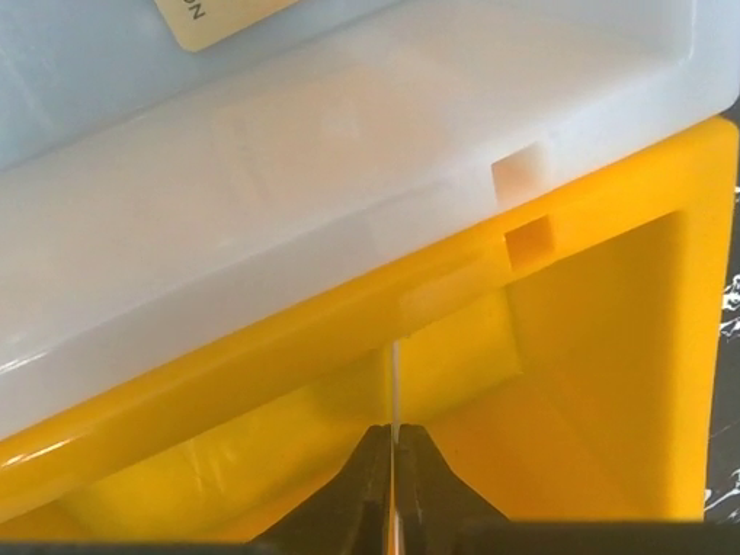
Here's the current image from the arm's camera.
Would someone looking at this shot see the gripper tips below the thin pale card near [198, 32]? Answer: yes
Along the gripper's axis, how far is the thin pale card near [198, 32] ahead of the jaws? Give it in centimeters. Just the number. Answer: 4.7
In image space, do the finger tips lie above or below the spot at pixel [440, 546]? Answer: above
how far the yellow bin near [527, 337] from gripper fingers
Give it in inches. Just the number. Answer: 2.7
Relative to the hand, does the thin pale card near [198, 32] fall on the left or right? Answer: left
